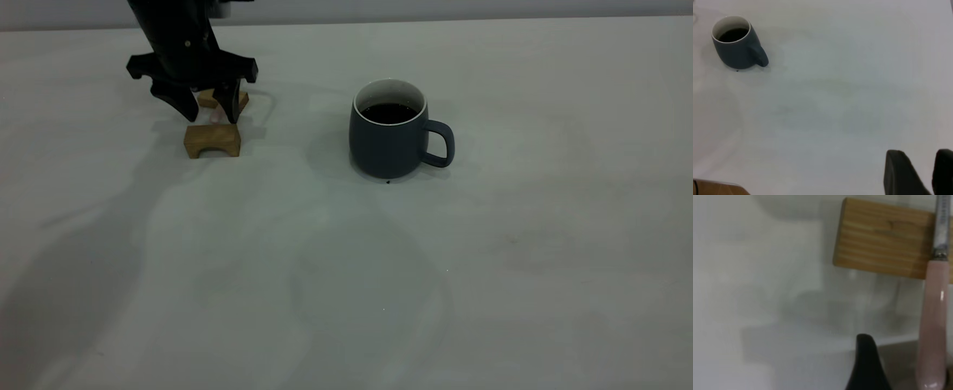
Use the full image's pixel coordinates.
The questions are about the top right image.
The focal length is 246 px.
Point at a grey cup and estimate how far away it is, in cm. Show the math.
Position in the image: (738, 47)
Opposite edges: (718, 54), (757, 36)
Apparent span = sqrt((757 - 718)^2 + (54 - 36)^2) = 43 px
True span ≈ 9.6 cm
Depth = focal length * true span / apparent span = 246 * 9.6 / 43 = 54.9 cm
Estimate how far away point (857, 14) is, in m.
0.671
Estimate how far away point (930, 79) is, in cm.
57.0
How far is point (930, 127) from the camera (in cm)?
51.1
